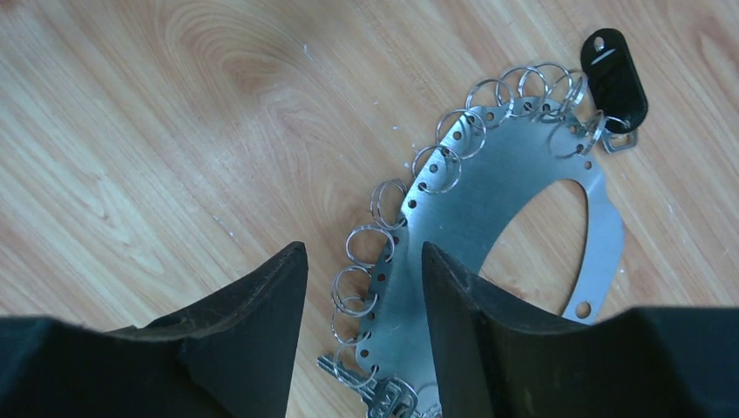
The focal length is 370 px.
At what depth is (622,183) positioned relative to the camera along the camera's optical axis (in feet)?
0.620

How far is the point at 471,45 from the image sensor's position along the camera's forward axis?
174 millimetres

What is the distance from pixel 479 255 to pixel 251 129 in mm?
124

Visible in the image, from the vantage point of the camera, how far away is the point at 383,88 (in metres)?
0.172

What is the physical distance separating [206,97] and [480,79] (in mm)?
126

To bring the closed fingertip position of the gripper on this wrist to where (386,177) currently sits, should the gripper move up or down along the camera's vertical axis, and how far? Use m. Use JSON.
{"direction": "up", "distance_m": 0.032}

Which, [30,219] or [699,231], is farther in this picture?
[699,231]

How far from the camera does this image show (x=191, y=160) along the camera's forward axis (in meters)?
0.168

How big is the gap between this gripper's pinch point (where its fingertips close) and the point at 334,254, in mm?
32

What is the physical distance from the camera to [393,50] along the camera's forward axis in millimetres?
171

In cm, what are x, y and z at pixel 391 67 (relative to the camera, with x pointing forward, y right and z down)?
(17.2, 1.2, -6.4)

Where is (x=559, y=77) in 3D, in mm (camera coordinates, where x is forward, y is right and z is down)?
(179, 93, -63)

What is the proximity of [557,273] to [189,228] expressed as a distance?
7.19 inches

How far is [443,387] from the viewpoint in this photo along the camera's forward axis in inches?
4.30

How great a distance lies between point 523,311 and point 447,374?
3.5 centimetres

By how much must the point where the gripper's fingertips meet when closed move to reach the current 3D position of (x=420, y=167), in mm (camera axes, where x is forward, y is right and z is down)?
(29, 32, -37)

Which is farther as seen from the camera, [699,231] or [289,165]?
[699,231]

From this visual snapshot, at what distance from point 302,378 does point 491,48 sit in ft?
0.604

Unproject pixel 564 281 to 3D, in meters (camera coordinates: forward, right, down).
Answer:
(0.192, 0.103, 0.039)

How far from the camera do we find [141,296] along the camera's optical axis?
173mm

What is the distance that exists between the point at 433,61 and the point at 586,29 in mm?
77

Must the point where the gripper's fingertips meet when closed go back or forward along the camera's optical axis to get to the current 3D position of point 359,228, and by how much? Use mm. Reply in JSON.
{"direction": "forward", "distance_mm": 25}

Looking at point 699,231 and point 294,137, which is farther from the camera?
point 699,231

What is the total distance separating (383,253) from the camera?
0.179 meters

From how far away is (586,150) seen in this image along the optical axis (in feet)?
0.591
